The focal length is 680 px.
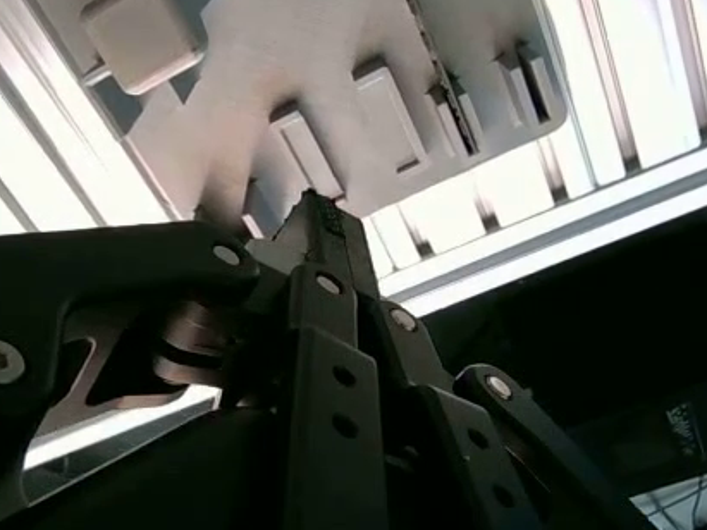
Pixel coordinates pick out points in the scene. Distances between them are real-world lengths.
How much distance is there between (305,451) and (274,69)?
286 mm

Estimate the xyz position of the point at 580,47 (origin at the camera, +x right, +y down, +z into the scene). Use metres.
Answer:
(0.111, -0.107, 0.351)

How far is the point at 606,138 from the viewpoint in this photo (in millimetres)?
378

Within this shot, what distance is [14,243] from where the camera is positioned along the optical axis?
0.091 meters

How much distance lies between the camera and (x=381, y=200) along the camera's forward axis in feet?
1.242

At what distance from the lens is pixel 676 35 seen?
13.88 inches

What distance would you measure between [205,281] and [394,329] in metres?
0.034

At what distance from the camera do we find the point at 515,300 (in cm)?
142.9

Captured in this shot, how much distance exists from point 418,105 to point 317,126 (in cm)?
5.2

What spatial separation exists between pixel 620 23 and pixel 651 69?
0.100 feet

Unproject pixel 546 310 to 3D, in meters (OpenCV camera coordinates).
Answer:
(0.368, 0.089, 1.365)

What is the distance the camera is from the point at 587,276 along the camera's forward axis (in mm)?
1372

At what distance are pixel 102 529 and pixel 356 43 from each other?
0.301 meters

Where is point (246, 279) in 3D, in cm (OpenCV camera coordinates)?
(-1.8, 0.2, 11.3)

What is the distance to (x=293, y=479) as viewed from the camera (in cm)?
7.4

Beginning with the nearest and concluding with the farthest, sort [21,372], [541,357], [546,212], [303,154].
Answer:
[21,372], [303,154], [546,212], [541,357]

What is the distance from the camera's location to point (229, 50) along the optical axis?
0.331 metres

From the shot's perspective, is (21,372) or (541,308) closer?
(21,372)

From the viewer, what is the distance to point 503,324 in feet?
4.614

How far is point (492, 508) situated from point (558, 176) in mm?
328

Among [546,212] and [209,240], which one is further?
[546,212]

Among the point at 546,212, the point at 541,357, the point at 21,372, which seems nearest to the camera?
the point at 21,372
